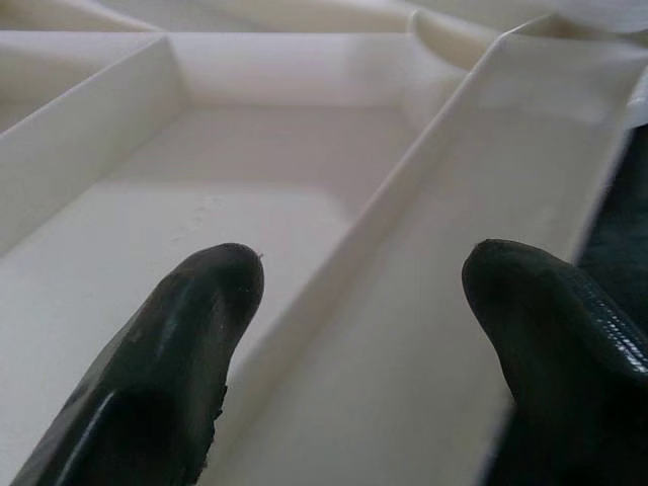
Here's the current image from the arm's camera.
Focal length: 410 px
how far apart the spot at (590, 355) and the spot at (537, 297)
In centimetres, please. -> 1.5 cm
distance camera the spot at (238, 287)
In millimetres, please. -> 87 mm
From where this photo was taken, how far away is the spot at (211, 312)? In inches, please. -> 2.9 in
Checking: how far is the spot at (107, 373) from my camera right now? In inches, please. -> 2.2 in
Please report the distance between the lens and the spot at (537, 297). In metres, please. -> 0.073 m
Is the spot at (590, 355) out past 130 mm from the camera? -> Nope
